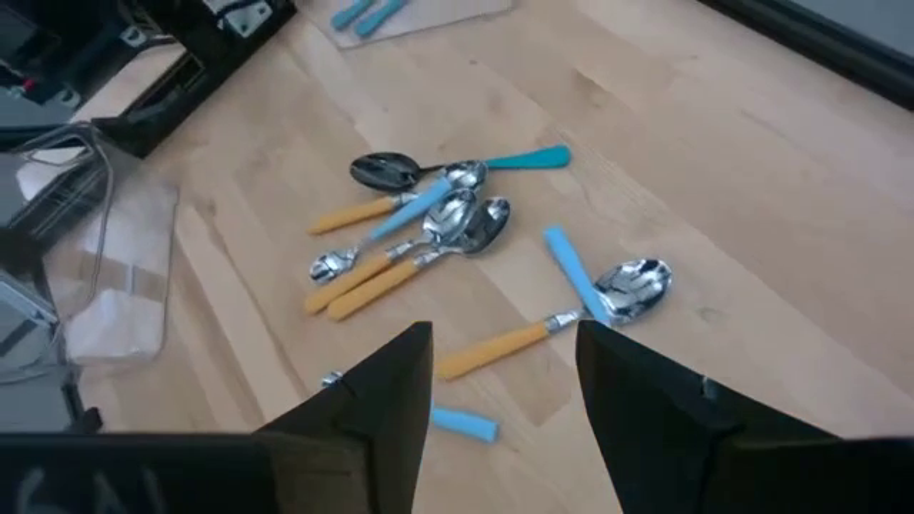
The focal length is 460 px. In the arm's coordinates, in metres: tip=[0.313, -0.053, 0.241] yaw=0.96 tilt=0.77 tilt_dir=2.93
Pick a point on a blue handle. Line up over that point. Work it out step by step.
Blue handle: pixel (433, 197)
Where the gripper would land: (596, 393)
Gap right in the picture ≈ -0.124 m
Gap up in the picture ≈ 0.171 m
Picture right, in the arm's axes = (cos(yaw), sin(yaw)) = (cos(0.96), sin(0.96)) = (0.574, 0.819)
Picture up, in the arm's axes = (-sin(yaw), cos(yaw)) = (-0.819, 0.574)
Move = gap right · picture right + gap up · picture up = -0.124 · (0.574, 0.819) + 0.171 · (-0.819, 0.574) = (-0.211, -0.003) m
Goal = tip + move = (0.313, -0.053) + (-0.211, -0.003) = (0.102, -0.056) m
Length of the move = √((-0.211)² + (-0.003)²) = 0.211 m
Lined up already (within 0.02 m)? 0.211 ≥ 0.02, so no
